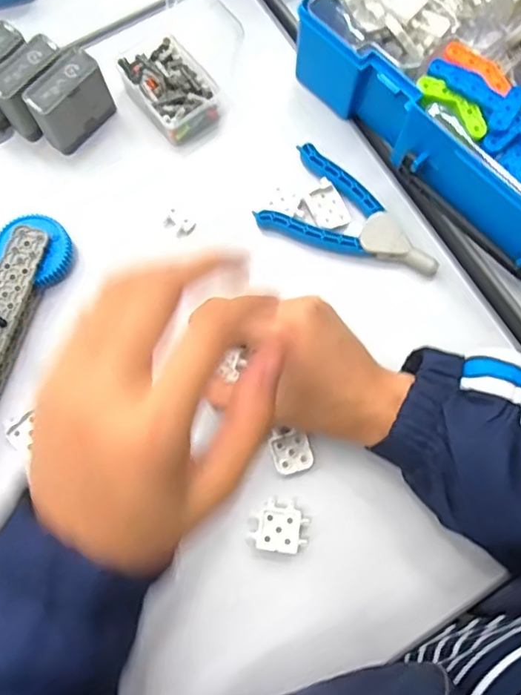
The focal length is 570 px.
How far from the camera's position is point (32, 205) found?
1.377 ft

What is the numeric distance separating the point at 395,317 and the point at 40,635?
0.31 meters

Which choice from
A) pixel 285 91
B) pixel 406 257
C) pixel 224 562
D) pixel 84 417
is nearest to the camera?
pixel 84 417

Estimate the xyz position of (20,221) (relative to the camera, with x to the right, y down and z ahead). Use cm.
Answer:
(-16.5, -8.7, 39.3)

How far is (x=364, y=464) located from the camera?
1.220ft

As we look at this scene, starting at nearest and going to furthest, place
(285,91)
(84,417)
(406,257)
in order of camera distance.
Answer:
(84,417) → (406,257) → (285,91)

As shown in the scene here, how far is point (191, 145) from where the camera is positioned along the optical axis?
1.430 ft

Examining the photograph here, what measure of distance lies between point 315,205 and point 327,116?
0.08m

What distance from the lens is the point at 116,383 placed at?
190mm

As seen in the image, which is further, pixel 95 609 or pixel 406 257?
pixel 406 257

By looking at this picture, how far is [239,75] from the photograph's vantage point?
44.9 cm

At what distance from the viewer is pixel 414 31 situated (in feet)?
1.25

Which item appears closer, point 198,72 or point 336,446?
point 336,446

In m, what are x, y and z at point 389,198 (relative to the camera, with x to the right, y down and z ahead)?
(0.097, -0.112, 0.428)

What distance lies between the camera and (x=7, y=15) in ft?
1.52

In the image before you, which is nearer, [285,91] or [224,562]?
[224,562]

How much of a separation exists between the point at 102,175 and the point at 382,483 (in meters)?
0.30

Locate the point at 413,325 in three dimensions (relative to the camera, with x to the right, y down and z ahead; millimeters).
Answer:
(113, -16, 421)

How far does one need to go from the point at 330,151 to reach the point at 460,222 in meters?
0.11

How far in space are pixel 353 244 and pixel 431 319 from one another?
0.265ft

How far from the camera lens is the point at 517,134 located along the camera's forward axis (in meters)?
0.36

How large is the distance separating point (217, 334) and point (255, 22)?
0.36 meters

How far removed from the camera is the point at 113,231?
1.372 ft
